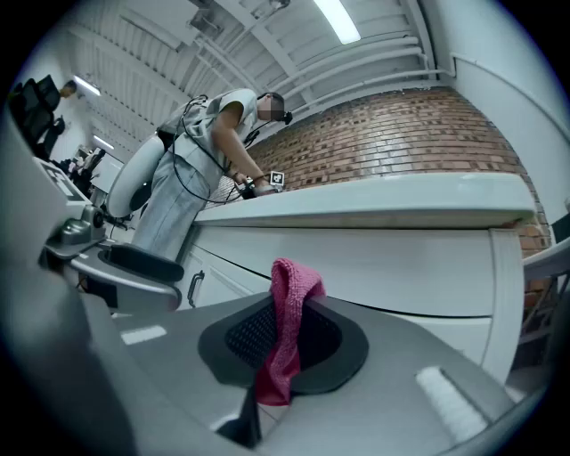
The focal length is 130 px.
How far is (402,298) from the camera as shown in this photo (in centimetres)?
9.9

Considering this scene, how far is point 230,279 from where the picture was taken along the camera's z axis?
0.274 m

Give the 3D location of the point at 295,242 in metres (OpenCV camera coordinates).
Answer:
(0.014, 0.026, 0.209)

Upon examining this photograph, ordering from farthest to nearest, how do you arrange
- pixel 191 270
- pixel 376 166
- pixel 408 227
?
pixel 376 166 > pixel 191 270 > pixel 408 227

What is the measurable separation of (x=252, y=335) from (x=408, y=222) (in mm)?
166

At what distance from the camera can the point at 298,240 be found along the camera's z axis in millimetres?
206

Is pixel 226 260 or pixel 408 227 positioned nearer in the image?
pixel 408 227

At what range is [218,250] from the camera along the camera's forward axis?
1.162ft

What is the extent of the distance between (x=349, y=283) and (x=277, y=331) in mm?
95

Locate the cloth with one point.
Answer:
[288,325]

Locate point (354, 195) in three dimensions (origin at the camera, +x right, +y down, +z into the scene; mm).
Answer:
(75, -34, 138)

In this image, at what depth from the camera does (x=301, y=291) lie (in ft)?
0.297

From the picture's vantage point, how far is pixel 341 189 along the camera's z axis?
151 mm

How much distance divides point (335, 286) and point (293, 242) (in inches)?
3.60

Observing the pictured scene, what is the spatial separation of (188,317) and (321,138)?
4.592ft

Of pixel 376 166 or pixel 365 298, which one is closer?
pixel 365 298

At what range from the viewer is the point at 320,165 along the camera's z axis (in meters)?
0.963

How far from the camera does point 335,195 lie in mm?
153
